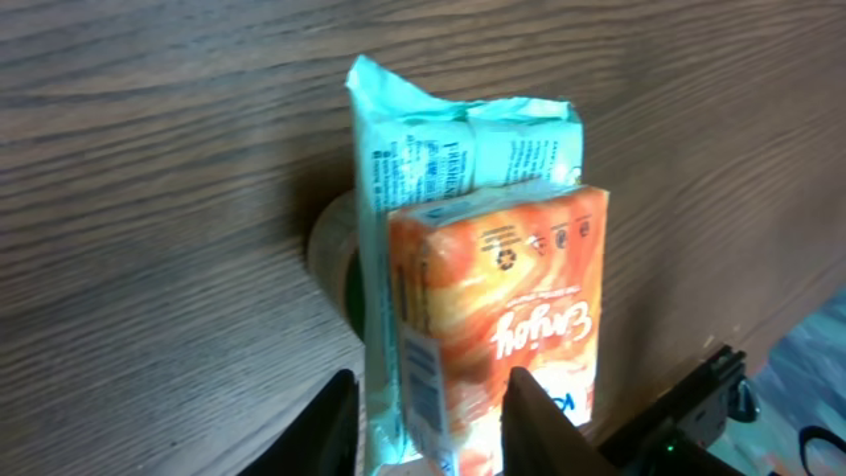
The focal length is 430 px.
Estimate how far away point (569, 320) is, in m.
0.113
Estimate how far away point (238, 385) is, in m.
0.210
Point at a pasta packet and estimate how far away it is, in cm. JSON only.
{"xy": [442, 147], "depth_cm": 11.0}
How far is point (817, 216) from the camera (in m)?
0.484
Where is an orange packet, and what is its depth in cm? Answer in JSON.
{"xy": [497, 249], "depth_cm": 9.9}
